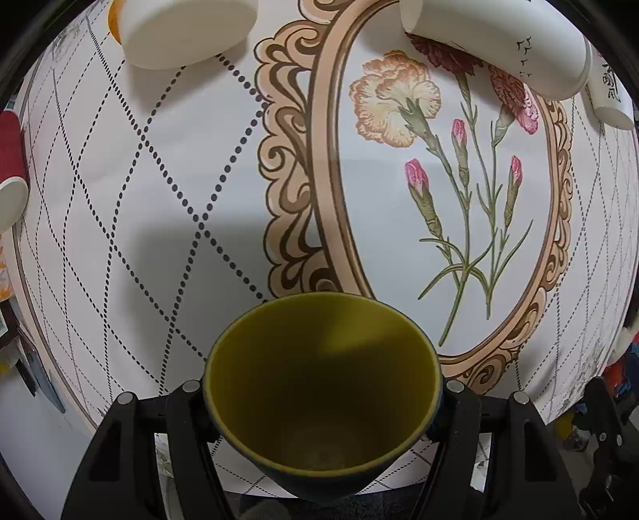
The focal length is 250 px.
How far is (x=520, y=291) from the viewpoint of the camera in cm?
10.8

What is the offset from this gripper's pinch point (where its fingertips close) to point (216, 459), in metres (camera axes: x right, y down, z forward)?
(-0.092, 0.131, 0.025)

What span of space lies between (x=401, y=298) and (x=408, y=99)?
88 mm

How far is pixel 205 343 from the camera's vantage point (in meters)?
0.115

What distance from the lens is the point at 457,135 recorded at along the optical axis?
3.30 inches

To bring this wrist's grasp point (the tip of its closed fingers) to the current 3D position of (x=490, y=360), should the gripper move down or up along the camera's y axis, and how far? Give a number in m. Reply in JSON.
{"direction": "down", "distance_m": 0.021}

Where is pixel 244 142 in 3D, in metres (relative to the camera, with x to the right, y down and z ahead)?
(-0.031, -0.052, 0.086)

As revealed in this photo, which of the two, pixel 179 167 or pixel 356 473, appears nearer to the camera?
pixel 356 473

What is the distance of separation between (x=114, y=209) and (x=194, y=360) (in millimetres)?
94

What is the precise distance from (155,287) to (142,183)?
5.2cm

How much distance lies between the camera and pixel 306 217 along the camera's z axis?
96 millimetres

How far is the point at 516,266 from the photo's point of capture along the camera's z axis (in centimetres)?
10.3

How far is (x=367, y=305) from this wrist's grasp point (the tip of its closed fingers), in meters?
0.049

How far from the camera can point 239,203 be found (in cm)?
9.4

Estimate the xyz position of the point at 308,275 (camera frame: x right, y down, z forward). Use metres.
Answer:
(-0.005, 0.002, 0.104)

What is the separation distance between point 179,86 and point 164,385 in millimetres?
174

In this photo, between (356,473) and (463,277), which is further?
(463,277)

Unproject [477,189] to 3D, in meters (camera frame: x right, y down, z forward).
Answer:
(0.071, -0.038, 0.091)

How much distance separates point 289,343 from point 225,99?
0.360 feet

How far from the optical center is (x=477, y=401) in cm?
6.5

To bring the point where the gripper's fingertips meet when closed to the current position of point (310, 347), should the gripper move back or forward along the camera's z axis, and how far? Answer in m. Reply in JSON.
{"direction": "back", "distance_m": 0.024}

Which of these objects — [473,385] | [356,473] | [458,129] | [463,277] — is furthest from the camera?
[473,385]

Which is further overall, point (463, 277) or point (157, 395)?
point (157, 395)

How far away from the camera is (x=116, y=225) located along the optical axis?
0.310 feet

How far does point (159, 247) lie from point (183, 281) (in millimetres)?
20

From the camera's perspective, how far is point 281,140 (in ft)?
0.283

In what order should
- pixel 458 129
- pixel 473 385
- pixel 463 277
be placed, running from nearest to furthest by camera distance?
pixel 458 129 < pixel 463 277 < pixel 473 385
